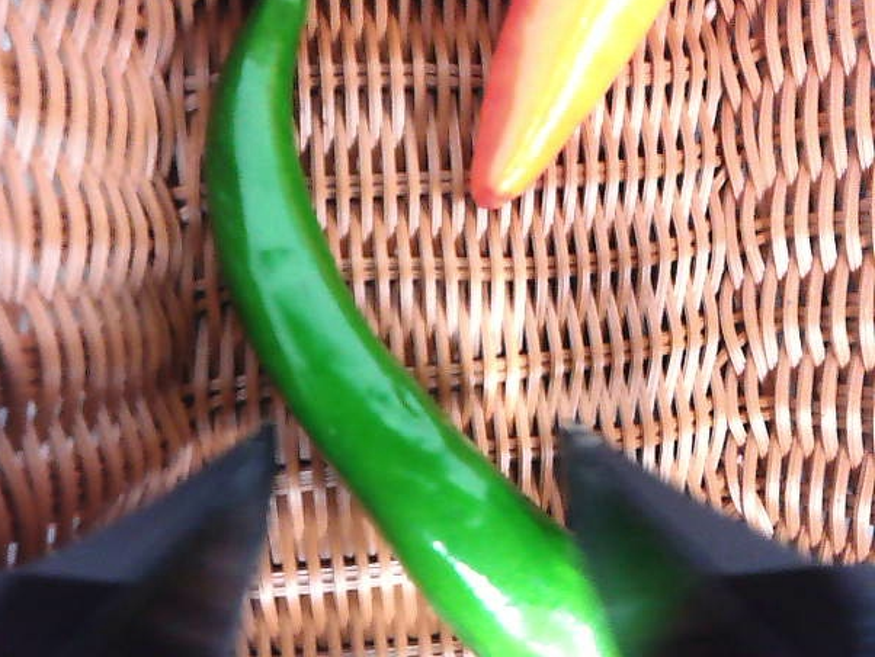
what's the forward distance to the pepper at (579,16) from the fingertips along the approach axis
~3.6 cm
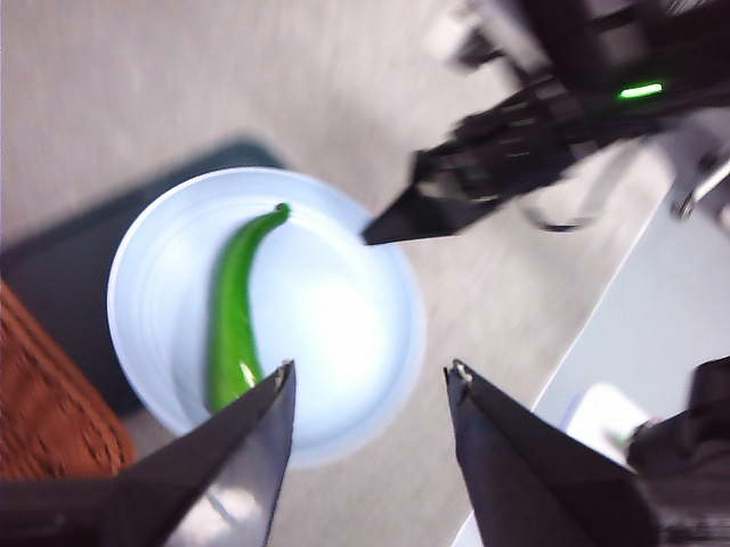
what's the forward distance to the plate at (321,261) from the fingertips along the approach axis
~31.3 cm
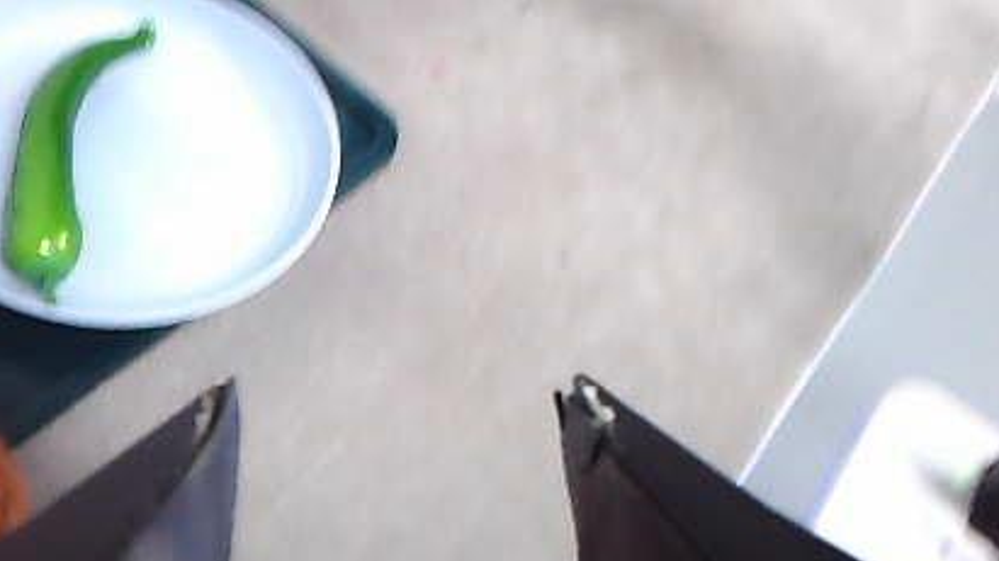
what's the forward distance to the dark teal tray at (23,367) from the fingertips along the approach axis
~28.7 cm
